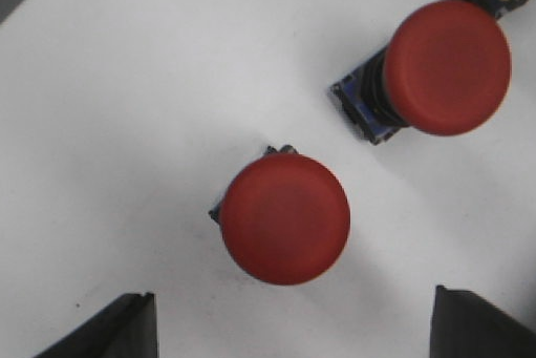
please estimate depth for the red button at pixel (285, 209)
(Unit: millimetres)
147 mm
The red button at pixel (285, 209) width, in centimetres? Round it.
4 cm
